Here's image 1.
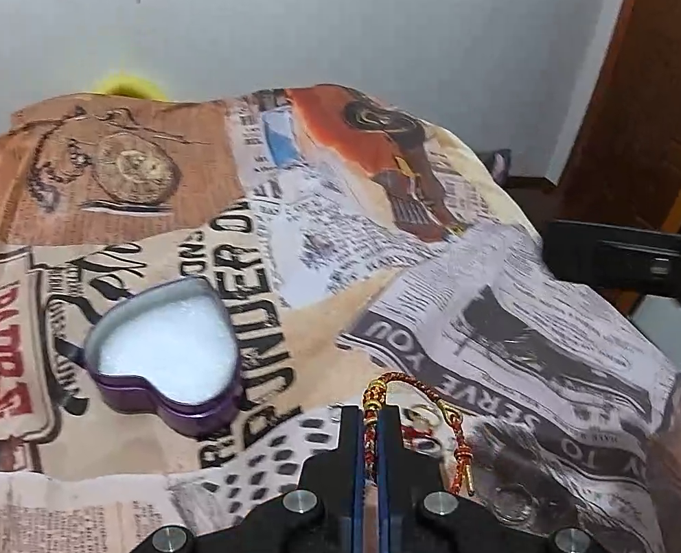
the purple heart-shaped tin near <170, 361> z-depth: 23.3 cm.
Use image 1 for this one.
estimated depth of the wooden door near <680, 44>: 119.5 cm.
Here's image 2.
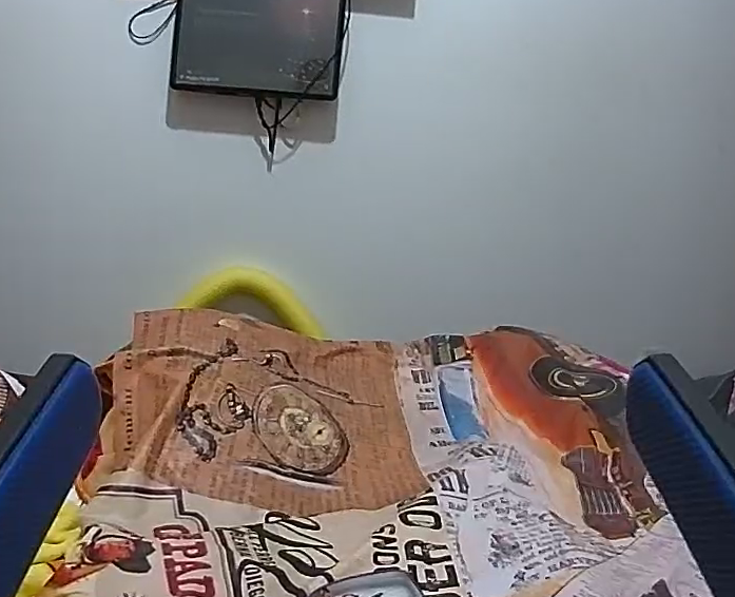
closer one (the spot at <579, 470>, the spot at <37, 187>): The spot at <579, 470>.
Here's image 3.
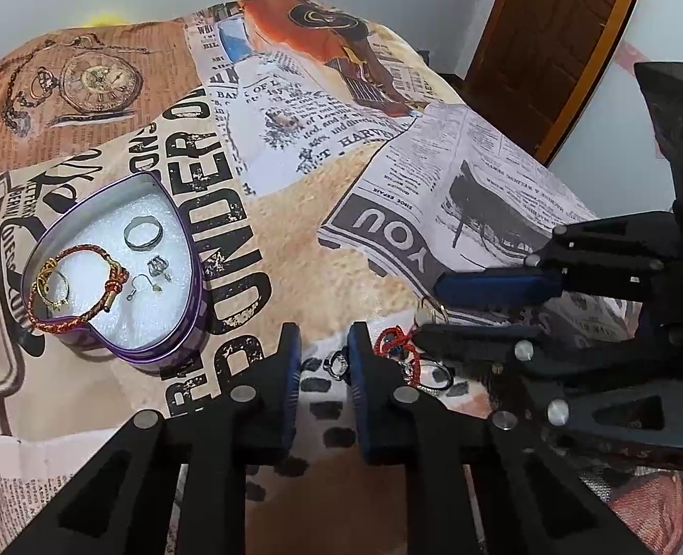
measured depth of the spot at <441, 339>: 12.2 cm.
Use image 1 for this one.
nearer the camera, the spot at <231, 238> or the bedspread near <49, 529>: The bedspread near <49, 529>.
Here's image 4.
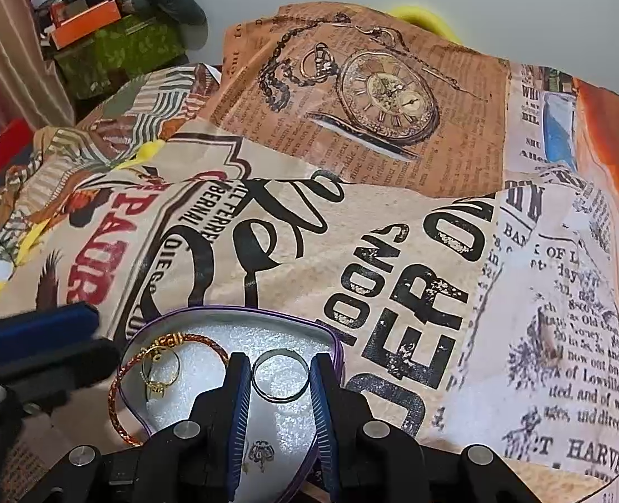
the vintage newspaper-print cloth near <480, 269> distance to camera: 18.5 cm.
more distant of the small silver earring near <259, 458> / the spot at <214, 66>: The spot at <214, 66>.
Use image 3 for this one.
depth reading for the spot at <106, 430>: 10.8 cm.
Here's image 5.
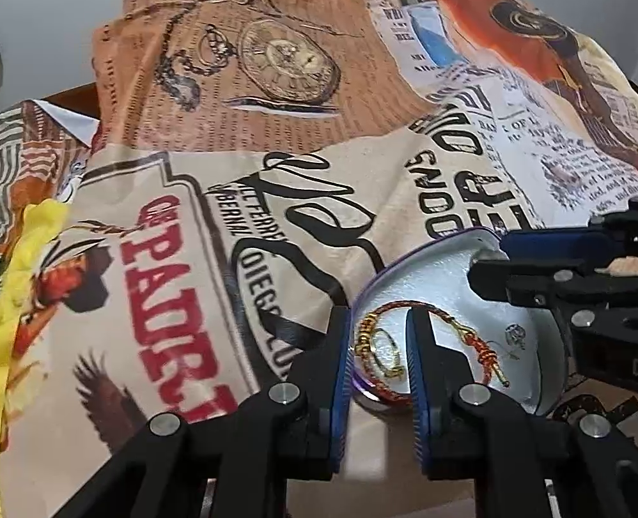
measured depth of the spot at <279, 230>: 22.6 cm.
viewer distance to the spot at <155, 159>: 34.0 cm.
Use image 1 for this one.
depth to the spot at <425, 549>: 6.4 cm.
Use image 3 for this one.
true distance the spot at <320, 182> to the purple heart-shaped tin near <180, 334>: 11.7 cm.
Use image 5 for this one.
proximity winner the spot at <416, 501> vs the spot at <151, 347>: The spot at <416, 501>.
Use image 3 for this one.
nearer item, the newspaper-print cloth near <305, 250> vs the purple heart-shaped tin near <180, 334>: The purple heart-shaped tin.
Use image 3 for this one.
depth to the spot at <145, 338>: 11.5 cm.
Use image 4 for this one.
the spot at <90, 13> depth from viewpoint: 86.1 cm.
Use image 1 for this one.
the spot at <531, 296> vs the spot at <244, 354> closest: The spot at <244, 354>.
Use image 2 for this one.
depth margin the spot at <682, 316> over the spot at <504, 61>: 32.1 cm.
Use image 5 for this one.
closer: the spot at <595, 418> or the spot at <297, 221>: The spot at <595, 418>.
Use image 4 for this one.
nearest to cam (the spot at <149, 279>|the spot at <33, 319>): The spot at <33, 319>.
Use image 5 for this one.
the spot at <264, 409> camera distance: 8.0 cm.
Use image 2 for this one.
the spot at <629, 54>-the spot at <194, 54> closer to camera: The spot at <194, 54>.
